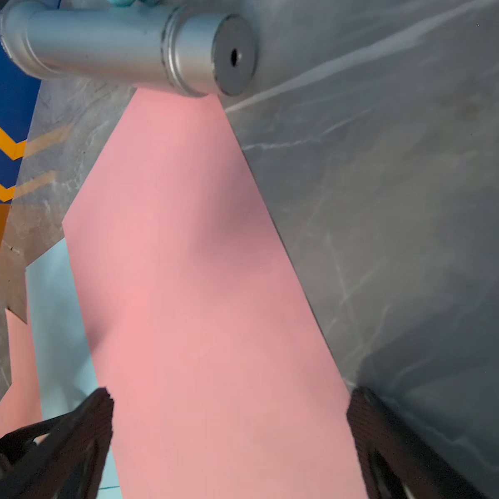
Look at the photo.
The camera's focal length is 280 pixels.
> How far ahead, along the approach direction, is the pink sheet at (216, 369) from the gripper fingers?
Around 1.6 in.
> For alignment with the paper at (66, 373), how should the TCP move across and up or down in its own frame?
Left by 6.8 in, down by 6.1 in.
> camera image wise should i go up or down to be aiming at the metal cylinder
Up.
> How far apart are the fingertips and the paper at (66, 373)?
Around 10.7 in.
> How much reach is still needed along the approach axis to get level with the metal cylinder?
Around 2.8 in.
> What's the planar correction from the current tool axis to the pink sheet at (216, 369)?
Left by 0.3 in, down by 1.2 in.
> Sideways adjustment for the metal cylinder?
Left by 1.2 in.
